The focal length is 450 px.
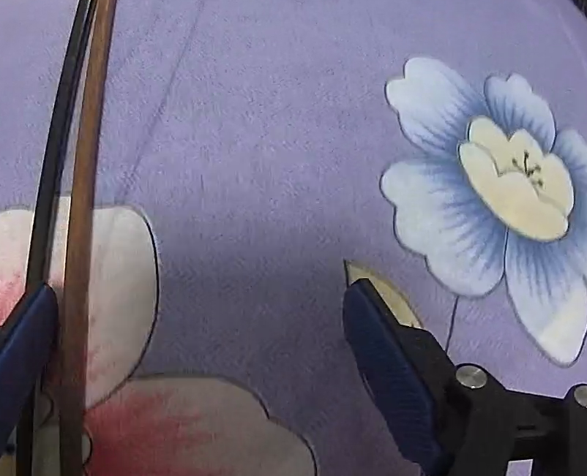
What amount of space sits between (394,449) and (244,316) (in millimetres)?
60

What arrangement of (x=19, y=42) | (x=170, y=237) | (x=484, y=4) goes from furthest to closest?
(x=484, y=4), (x=19, y=42), (x=170, y=237)

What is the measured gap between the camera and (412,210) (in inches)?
6.22

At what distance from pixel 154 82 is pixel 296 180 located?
0.067m

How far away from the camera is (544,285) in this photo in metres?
0.157

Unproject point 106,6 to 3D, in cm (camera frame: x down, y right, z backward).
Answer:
(-10.2, -8.1, -16.8)

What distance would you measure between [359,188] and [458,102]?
7.7 cm

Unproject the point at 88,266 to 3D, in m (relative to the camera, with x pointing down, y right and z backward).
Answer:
(0.010, -0.059, -0.122)

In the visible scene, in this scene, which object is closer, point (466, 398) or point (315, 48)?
point (466, 398)

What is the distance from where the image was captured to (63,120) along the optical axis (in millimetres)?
141

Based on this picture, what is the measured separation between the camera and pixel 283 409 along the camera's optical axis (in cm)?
11.8

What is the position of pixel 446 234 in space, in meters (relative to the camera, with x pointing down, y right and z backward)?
(0.000, 0.055, -0.157)

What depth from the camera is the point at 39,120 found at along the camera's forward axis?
139mm

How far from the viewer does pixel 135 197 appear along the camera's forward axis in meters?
0.136

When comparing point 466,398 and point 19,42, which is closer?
point 466,398

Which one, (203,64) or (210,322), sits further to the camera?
(203,64)

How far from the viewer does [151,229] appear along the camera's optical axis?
0.132 metres

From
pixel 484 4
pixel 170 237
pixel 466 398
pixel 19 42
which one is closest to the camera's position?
pixel 466 398

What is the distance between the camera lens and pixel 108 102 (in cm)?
14.9

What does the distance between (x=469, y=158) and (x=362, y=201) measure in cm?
5.8

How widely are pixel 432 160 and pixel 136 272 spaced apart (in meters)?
0.117

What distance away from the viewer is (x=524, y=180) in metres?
0.179

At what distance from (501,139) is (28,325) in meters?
0.195
